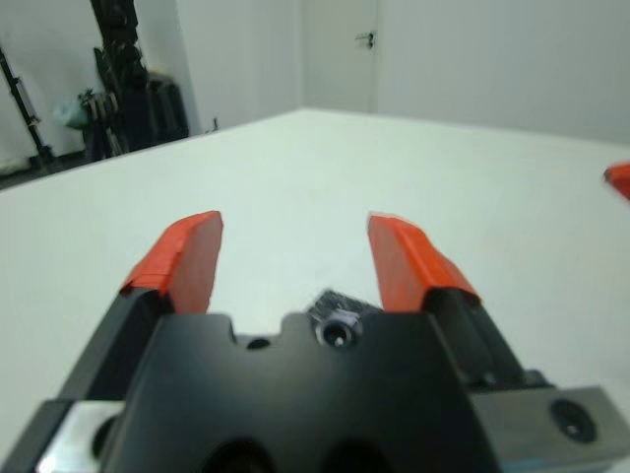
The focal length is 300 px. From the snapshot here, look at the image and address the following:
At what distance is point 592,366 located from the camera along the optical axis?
179mm

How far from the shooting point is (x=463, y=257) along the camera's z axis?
0.916 feet

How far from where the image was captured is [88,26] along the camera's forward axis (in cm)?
227.2

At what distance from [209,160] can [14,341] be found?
1.277 feet

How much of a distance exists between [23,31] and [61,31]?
0.255m

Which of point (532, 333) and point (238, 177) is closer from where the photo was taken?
point (532, 333)

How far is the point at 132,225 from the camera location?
322 millimetres

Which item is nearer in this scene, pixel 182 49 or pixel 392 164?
pixel 392 164

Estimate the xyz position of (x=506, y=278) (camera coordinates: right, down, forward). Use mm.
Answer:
(180, 26, 253)

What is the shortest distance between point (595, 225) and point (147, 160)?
2.112 ft

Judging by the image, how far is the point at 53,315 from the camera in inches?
8.31

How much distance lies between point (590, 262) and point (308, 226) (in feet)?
0.895

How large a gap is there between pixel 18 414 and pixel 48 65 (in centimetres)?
313.2

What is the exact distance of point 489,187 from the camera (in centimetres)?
43.1

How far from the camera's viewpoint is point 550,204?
38.8 centimetres

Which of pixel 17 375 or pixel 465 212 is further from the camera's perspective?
pixel 465 212

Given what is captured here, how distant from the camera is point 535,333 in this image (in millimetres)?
202

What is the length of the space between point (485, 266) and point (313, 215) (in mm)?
180

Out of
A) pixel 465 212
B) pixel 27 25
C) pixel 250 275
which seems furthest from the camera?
pixel 27 25

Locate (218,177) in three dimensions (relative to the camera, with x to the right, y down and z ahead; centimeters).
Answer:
(-11.8, -10.5, 44.5)

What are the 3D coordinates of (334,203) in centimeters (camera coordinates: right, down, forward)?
(4.8, -5.6, 37.5)

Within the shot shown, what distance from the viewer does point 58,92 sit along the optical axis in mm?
2349

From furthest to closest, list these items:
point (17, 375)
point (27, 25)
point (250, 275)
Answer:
point (27, 25) > point (250, 275) > point (17, 375)
